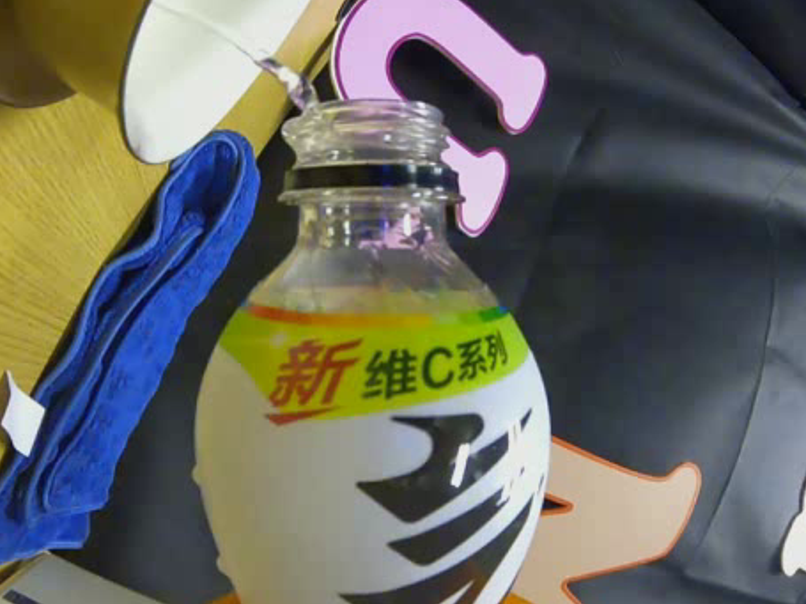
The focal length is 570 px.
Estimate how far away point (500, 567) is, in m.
0.087
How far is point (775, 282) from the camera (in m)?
0.773
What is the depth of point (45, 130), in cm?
20.7
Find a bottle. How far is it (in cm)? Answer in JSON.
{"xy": [371, 411], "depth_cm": 7.7}
